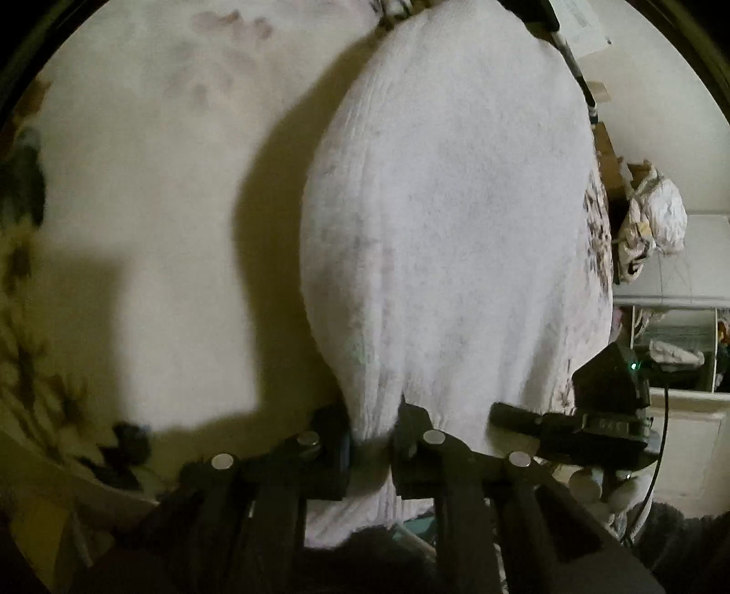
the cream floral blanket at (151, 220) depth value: 7.0 cm
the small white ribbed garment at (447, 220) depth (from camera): 12.9 cm
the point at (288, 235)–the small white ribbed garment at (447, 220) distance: 7.8 cm
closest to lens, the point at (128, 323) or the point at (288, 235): the point at (128, 323)
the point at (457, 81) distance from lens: 11.5 cm
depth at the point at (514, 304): 17.3 cm
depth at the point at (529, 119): 15.9 cm
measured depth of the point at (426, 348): 13.3 cm
